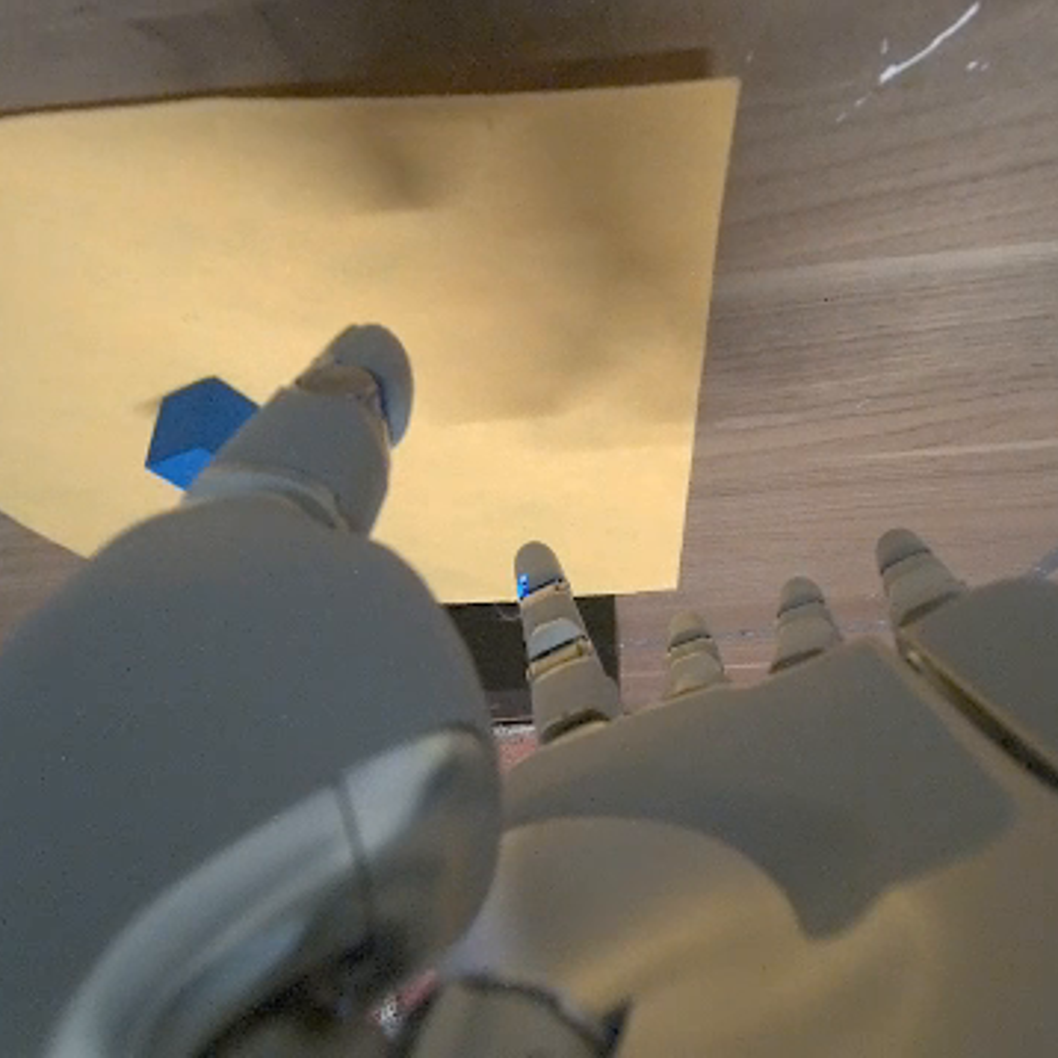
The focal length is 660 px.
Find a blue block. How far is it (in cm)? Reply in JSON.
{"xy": [196, 432], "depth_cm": 21.7}
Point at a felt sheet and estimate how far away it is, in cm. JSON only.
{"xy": [116, 261], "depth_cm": 17.7}
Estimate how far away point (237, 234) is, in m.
0.17
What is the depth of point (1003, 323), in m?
0.22
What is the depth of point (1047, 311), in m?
0.21
